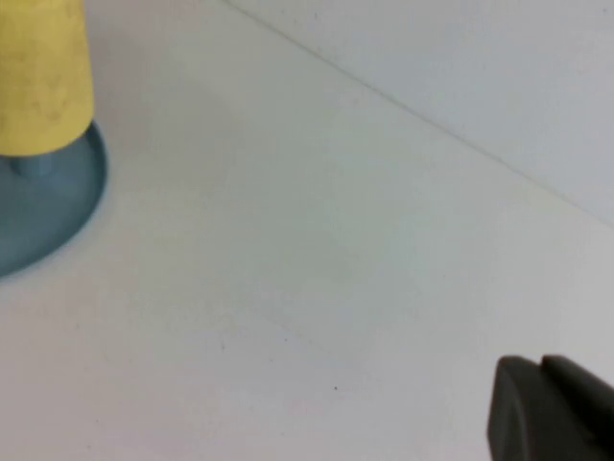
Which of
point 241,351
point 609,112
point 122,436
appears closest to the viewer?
point 122,436

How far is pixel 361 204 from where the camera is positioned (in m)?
0.45

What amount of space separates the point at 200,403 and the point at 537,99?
37.5 cm

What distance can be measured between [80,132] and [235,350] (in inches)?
5.89

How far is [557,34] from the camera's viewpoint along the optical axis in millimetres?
456

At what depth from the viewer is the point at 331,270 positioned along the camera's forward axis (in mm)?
401

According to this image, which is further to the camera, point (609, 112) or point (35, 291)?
point (609, 112)

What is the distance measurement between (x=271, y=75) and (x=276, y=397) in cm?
28.8

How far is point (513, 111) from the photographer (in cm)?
51.2

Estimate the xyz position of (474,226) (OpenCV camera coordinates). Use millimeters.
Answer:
(139, -14, 479)

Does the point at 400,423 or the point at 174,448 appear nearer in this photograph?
the point at 174,448

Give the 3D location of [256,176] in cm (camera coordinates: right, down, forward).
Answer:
(-3.6, -4.9, 42.9)

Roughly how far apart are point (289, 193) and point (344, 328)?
0.11 metres

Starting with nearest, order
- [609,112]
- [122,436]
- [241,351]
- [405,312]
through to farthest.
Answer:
[122,436], [241,351], [405,312], [609,112]

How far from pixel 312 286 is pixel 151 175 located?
0.13m

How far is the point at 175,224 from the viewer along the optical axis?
380mm

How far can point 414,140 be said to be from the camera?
20.42 inches

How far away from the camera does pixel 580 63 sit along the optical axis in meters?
0.47

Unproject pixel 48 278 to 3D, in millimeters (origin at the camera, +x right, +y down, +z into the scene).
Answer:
(-145, 20, 331)

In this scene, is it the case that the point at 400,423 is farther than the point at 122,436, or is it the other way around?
the point at 400,423

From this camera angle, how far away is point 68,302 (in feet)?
1.07

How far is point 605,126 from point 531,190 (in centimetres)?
7.9

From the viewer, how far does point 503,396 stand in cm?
11.0
